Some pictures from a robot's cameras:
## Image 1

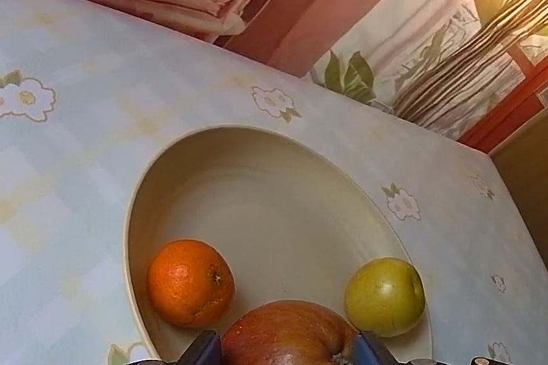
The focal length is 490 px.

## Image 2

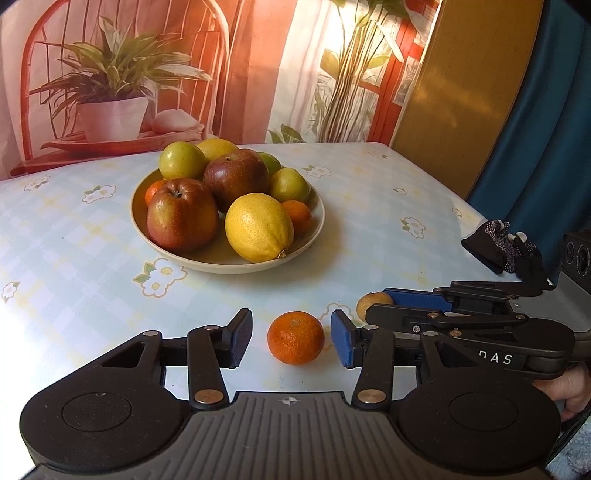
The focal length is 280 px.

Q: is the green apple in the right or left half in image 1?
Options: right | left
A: right
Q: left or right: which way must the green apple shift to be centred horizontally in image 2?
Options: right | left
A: right
